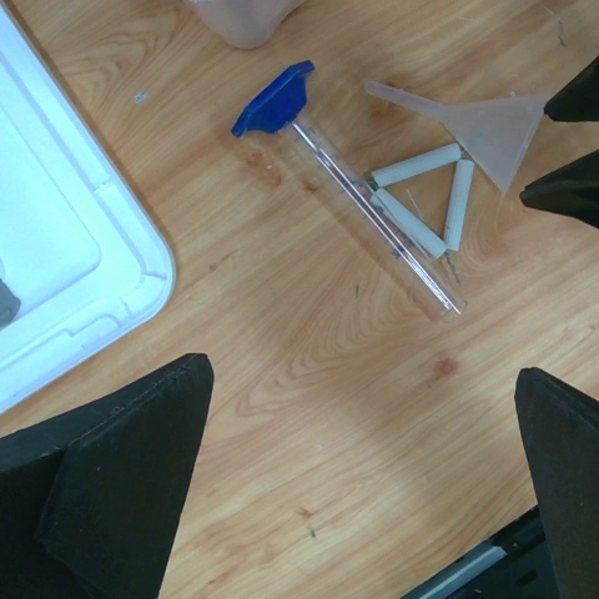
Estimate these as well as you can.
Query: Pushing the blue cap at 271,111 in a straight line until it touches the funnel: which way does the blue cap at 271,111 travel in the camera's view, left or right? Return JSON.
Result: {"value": "right"}
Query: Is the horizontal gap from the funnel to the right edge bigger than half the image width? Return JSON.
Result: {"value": "no"}
